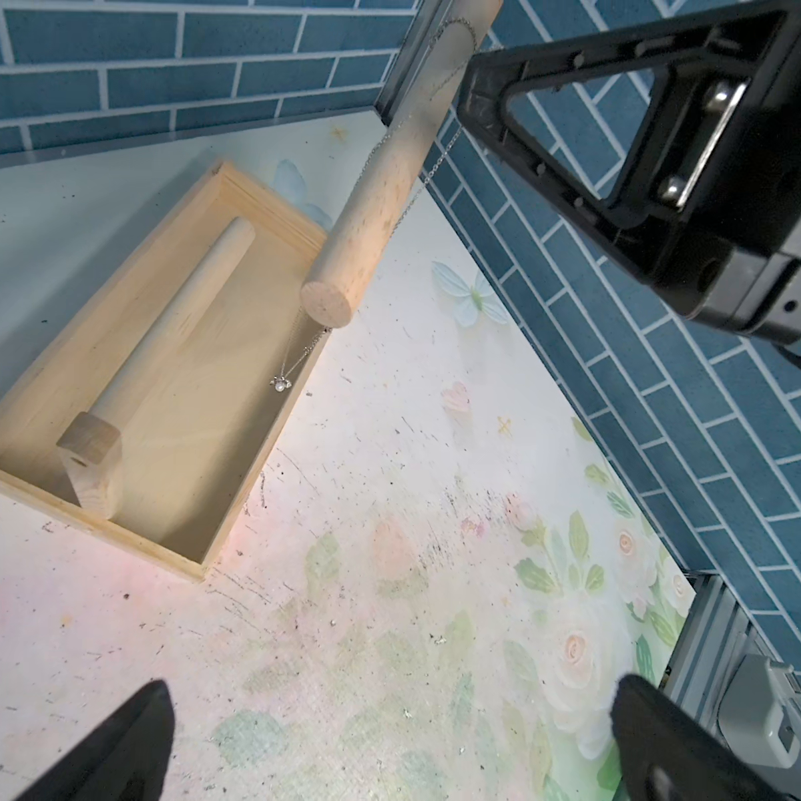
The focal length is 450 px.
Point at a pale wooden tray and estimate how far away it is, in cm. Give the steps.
Position in the image: (201, 435)
Opposite edges: (74, 525), (255, 180)
Apparent size = √((255 − 74)² + (525 − 180)²) = 390 px
Actual size ≈ 29.6 cm
Depth = focal length × actual size ÷ apparent size = 450 × 29.6 ÷ 390 = 34.2 cm
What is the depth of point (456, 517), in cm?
43.6
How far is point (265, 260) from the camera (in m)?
0.416
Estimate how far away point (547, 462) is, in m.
0.519
